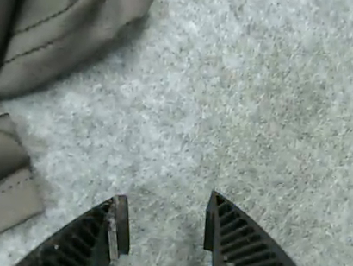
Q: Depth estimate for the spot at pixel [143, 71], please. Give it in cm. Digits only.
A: 13.4
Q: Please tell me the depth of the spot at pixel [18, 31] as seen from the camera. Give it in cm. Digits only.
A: 11.0
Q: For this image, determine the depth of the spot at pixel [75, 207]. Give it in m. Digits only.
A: 0.128
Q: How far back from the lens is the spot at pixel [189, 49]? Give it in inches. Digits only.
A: 5.5
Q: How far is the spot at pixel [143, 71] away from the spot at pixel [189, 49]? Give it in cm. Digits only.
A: 1.8
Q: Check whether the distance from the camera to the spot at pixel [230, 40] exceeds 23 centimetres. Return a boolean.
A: false
